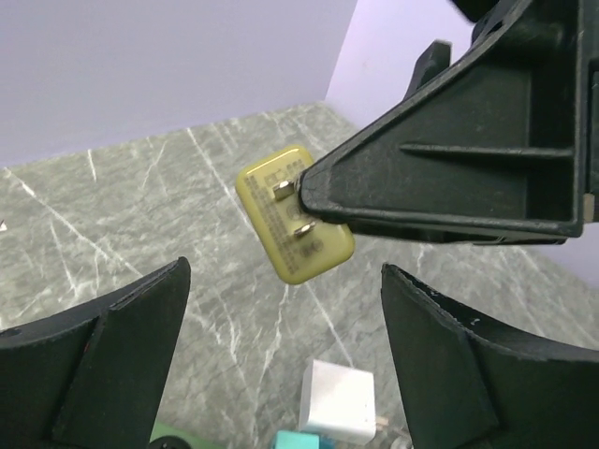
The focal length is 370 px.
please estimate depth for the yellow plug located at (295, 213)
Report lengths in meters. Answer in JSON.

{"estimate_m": 0.112}

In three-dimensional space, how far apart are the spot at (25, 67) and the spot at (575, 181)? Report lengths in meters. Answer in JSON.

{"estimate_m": 0.472}

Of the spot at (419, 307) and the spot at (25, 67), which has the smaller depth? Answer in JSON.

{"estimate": "spot at (419, 307)"}

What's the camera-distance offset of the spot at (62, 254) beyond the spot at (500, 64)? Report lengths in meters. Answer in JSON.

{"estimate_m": 0.236}

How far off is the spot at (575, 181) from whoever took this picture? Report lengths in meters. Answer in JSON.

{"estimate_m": 0.102}

